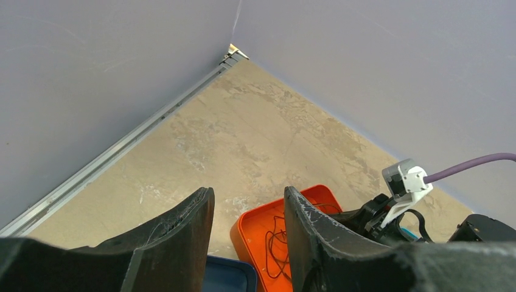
The distance from the camera to the dark blue tray at pixel (x=230, y=275) is 396 mm.
The dark blue tray at pixel (x=230, y=275) is positioned to the gripper's left.
Looking down the gripper's axis, the fingertips are behind the orange tray at pixel (x=255, y=222) by 129 mm.
